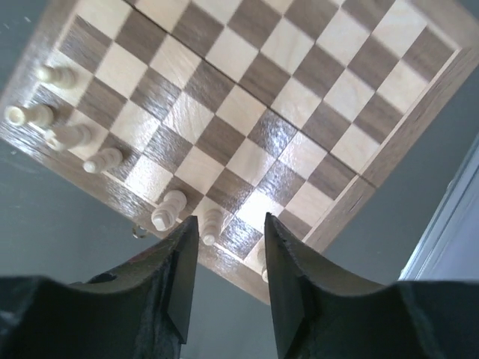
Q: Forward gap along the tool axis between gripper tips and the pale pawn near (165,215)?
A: 3.0 cm.
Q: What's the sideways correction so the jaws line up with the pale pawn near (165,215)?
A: Left 4.6 cm.
